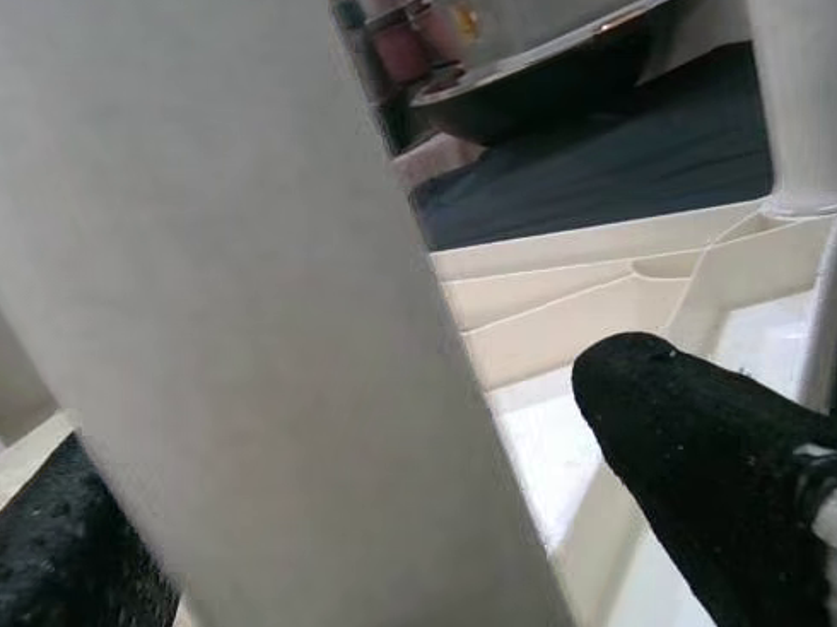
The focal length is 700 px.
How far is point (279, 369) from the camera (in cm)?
5.9
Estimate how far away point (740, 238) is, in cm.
32.3
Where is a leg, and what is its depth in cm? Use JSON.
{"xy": [231, 311], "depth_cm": 5.9}
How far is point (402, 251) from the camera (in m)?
0.062
